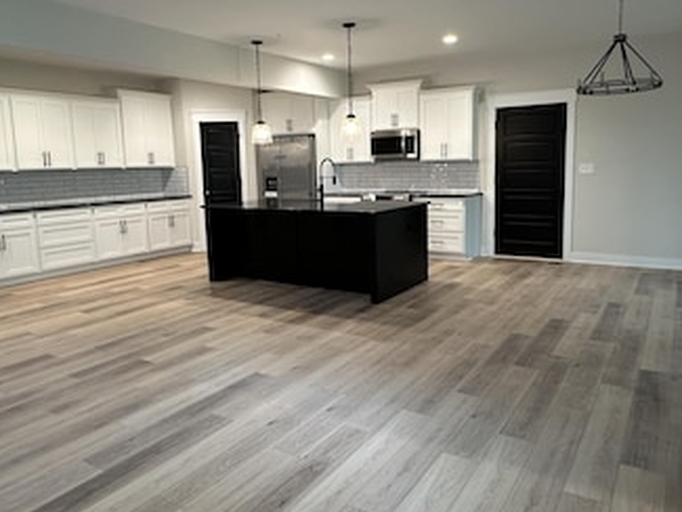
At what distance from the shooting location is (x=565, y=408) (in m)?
2.89

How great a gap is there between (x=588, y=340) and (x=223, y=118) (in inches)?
243

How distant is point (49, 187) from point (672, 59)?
25.5 feet

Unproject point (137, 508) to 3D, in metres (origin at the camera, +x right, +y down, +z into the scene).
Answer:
(-0.81, 1.00, 2.15)

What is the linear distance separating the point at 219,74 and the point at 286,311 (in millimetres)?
3177

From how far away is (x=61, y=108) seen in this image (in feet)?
21.6

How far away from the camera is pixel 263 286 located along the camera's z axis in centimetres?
583

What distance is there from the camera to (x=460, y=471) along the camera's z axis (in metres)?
2.34

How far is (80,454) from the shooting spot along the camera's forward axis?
2557 millimetres

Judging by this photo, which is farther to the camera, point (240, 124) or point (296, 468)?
point (240, 124)

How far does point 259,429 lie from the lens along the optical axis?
274 centimetres

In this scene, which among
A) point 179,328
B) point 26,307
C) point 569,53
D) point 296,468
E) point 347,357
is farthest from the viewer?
point 569,53

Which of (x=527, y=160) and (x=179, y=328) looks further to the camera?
(x=527, y=160)

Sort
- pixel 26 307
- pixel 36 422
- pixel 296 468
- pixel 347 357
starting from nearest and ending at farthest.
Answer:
pixel 296 468 < pixel 36 422 < pixel 347 357 < pixel 26 307

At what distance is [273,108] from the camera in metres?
8.60

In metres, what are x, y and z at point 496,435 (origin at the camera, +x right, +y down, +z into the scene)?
(0.77, 0.87, 2.63)

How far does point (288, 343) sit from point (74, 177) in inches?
189

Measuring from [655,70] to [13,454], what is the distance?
22.8ft

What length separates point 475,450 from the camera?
2500 mm

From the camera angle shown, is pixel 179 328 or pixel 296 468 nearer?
pixel 296 468

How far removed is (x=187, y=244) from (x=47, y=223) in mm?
2085

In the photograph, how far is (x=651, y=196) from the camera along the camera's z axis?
6.25 m

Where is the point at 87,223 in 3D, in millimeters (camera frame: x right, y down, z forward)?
(-3231, -432, 6766)
